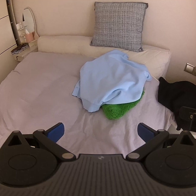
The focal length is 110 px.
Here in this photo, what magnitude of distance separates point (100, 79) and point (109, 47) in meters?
0.330

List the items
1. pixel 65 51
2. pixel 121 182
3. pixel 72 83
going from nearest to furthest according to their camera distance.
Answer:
pixel 121 182, pixel 72 83, pixel 65 51

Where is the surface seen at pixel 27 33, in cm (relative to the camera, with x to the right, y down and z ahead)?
(-114.3, -103.2, 130.6)

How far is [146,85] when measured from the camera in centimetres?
67.4

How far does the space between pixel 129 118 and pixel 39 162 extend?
1.705 feet

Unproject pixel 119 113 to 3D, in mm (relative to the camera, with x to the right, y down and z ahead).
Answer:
(101, 71, 526)

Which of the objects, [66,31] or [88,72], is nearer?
[88,72]

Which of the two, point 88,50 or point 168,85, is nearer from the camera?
point 168,85

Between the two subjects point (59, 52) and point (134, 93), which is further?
point (59, 52)

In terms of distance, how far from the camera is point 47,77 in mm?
796

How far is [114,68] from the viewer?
68.4 centimetres

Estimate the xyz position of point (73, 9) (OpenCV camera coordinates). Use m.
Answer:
(-0.252, -0.870, 0.832)

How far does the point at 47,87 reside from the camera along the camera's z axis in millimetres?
729

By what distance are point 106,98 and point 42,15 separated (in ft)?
4.649

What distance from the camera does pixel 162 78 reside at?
74.2 centimetres

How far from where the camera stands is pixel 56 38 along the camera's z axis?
1.082 m

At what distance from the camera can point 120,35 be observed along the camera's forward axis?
0.701 metres

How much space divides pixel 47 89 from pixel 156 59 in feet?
2.588

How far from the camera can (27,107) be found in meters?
0.647

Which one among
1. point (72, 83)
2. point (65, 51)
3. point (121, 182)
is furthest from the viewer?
point (65, 51)

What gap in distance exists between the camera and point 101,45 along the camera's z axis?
2.778ft

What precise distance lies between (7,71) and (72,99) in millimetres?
1551

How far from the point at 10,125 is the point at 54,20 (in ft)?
3.922
